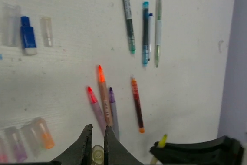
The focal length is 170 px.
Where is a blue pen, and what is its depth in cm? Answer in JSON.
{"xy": [145, 32], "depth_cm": 31.4}
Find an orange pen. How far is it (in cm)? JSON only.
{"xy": [104, 95], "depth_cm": 26.7}
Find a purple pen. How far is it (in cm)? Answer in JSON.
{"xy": [113, 110], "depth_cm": 28.3}
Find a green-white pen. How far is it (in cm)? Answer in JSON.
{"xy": [158, 27], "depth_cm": 34.2}
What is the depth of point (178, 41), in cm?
40.2
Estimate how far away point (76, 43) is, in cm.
23.2
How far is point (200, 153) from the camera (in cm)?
25.3
